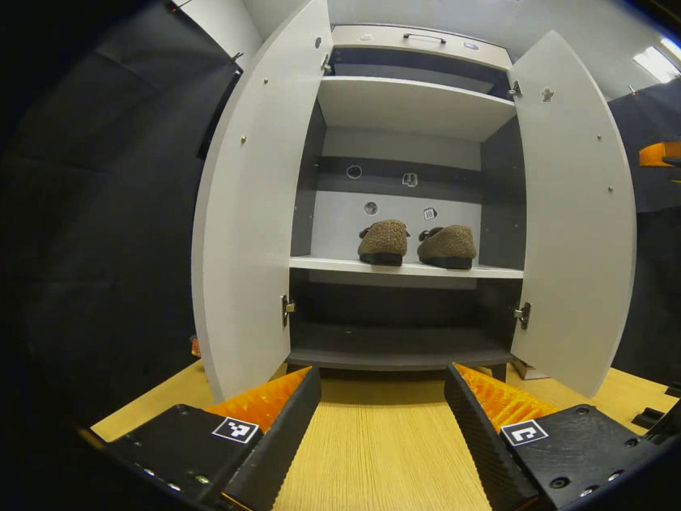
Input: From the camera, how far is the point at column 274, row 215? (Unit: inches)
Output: 14.6 in.
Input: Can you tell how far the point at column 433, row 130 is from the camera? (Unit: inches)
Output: 23.5 in.
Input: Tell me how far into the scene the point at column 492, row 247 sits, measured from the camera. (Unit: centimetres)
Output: 56.0 cm.
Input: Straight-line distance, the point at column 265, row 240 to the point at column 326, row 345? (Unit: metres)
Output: 0.323 m.
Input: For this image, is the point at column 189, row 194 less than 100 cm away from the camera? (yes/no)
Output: Yes.
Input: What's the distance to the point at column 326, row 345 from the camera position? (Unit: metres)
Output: 0.542 m.
